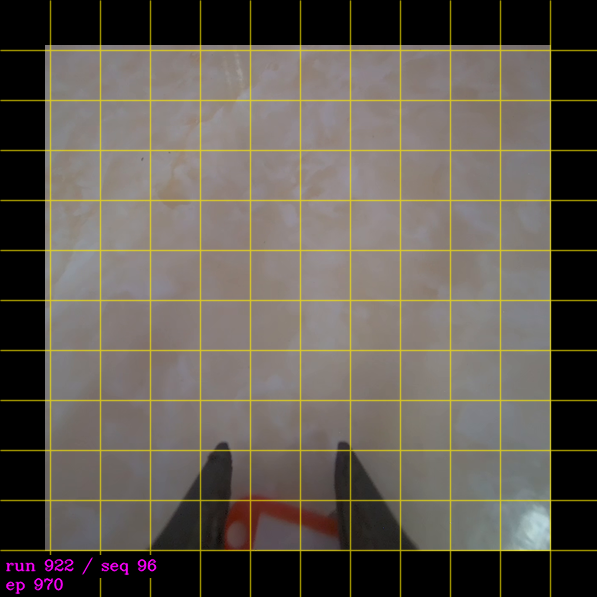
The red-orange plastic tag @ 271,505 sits 0.6 inches from the gripper's fingertips.
